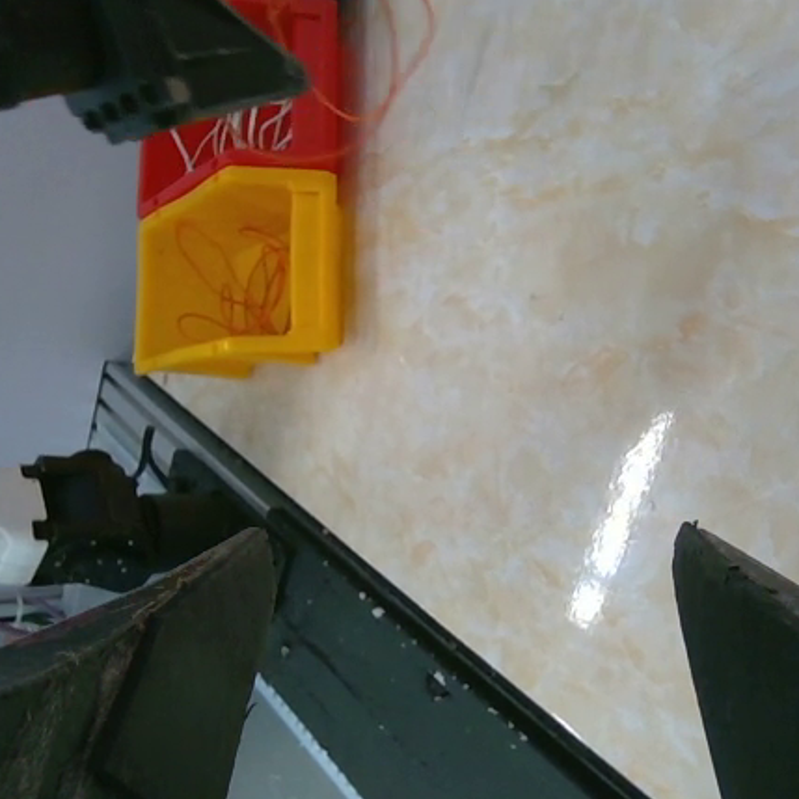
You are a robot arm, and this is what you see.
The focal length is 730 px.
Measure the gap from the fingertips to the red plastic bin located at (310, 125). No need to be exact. Distance is 417 mm.
